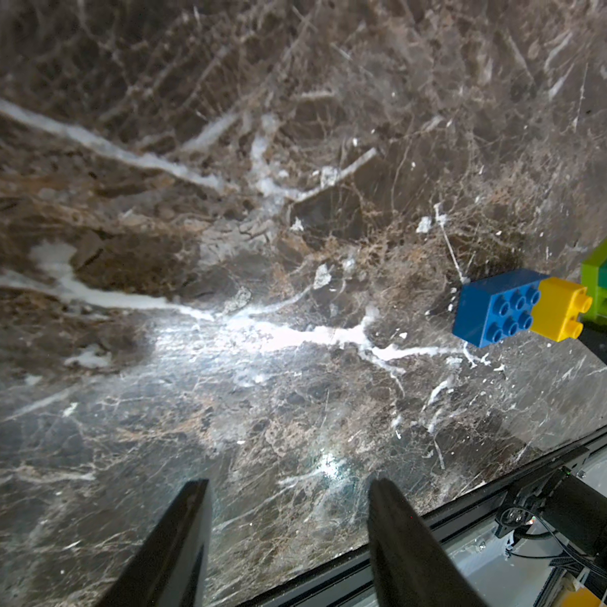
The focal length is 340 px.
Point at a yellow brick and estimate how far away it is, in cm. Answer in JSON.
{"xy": [563, 302], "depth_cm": 20.1}
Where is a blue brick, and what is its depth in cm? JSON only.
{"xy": [496, 304], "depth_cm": 19.4}
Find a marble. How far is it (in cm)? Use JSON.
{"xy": [156, 220], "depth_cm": 10.9}
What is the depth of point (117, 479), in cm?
13.3
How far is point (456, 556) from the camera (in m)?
0.35
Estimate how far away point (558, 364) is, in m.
0.33
